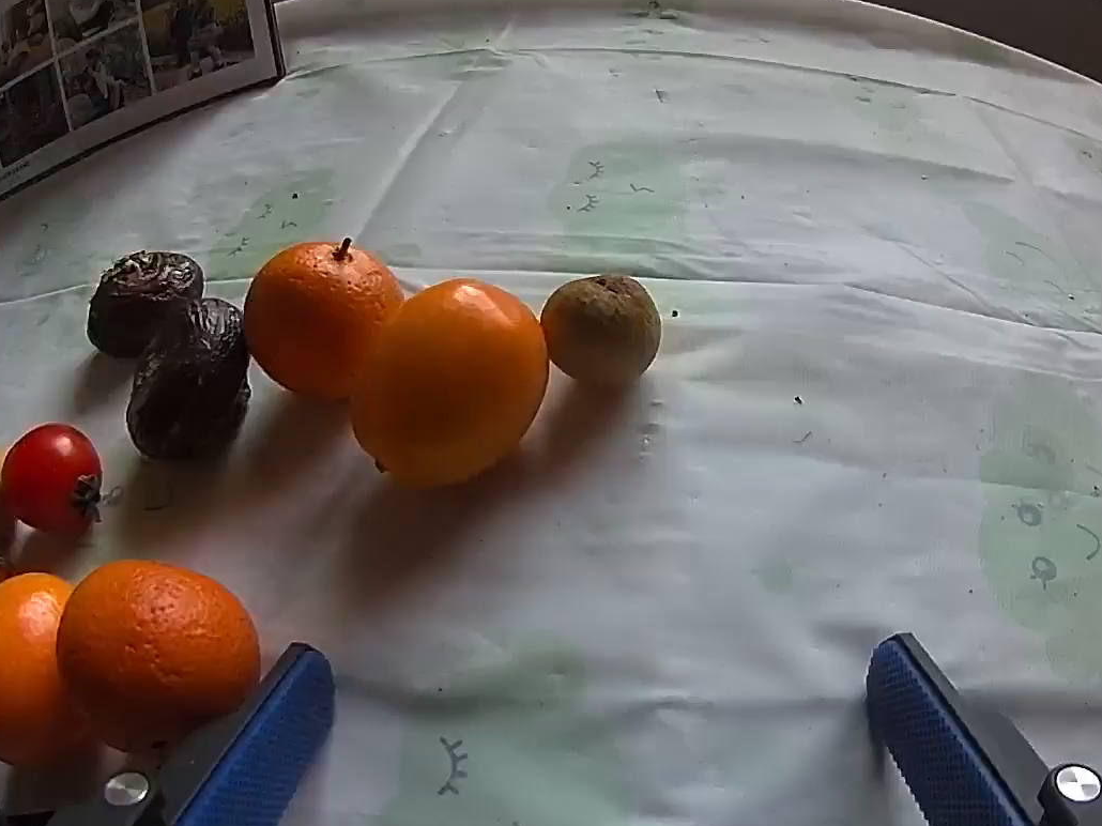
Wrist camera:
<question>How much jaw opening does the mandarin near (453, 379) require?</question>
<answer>approximately 34 mm</answer>
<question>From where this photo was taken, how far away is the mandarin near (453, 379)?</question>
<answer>approximately 119 mm</answer>
